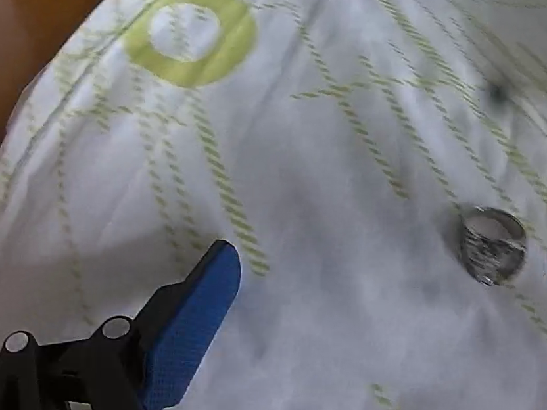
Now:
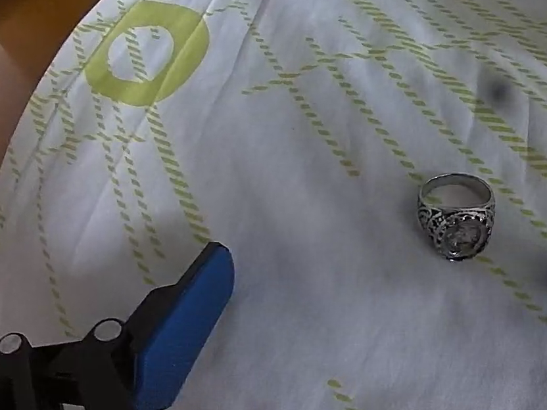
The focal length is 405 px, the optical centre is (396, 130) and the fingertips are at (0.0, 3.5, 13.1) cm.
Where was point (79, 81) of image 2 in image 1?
[115, 47]
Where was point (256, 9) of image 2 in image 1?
[307, 14]
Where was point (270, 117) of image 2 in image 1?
[320, 126]
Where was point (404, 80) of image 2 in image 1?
[448, 114]
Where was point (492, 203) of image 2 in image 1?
[524, 239]
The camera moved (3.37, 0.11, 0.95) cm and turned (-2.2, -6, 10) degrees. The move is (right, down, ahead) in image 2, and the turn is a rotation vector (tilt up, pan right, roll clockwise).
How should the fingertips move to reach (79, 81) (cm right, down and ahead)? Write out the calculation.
Match in image 1: (115, 47)
Lens distortion: too large to triangulate
Depth: about 13.8 cm
Right of the camera: about -14.1 cm
Down from the camera: about -2.2 cm
Offset = (right, down, depth) - fingertips = (-14.1, -2.2, 13.8) - (0.0, 3.5, 13.1) = (-14.1, -5.7, 0.7) cm
If I closed now, would that point be between the fingertips? no
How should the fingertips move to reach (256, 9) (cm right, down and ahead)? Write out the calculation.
Match in image 1: (307, 14)
Lens distortion: too large to triangulate
Depth: about 18.0 cm
Right of the camera: about -6.7 cm
Down from the camera: about -5.8 cm
Offset = (right, down, depth) - fingertips = (-6.7, -5.8, 18.0) - (0.0, 3.5, 13.1) = (-6.7, -9.3, 4.9) cm
If I closed now, would that point be between the fingertips? no
